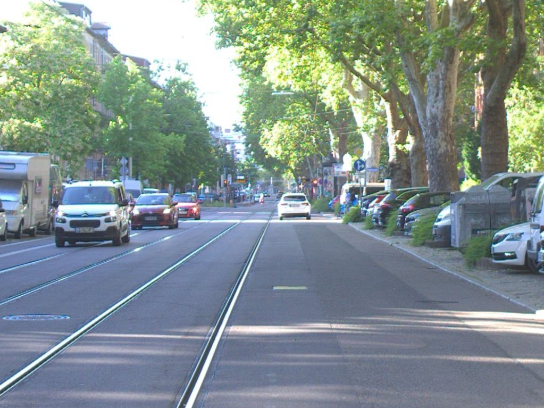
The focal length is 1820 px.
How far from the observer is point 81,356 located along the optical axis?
16628 millimetres

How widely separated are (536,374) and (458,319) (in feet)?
21.6

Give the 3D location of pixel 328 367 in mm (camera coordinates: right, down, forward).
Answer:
(479, 1378, 15492)

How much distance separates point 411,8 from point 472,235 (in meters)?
23.7

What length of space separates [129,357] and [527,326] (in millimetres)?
6165

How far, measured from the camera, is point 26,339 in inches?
725

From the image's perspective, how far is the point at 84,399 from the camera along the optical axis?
43.2 feet

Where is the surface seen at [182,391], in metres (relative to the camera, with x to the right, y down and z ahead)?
(-0.67, 1.40, 13.70)

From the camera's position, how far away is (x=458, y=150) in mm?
62399

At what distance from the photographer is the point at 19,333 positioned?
1906cm

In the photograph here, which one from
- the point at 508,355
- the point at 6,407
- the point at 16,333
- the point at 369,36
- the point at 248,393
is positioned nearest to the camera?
the point at 6,407

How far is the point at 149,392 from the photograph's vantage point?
13.7 metres

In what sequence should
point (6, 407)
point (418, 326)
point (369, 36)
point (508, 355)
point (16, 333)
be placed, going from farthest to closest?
point (369, 36)
point (418, 326)
point (16, 333)
point (508, 355)
point (6, 407)

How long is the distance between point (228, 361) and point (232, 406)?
3327mm

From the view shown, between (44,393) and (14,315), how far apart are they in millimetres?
8473

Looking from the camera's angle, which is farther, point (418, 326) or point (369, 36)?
point (369, 36)

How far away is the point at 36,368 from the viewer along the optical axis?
51.6 feet

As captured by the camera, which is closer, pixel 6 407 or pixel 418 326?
pixel 6 407

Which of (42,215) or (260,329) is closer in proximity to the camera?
(260,329)

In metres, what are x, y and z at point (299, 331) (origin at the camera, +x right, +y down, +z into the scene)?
(0.29, 1.35, 19.41)

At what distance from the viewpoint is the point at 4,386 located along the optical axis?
1413 centimetres

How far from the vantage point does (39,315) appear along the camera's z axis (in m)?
21.9

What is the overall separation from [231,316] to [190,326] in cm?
166
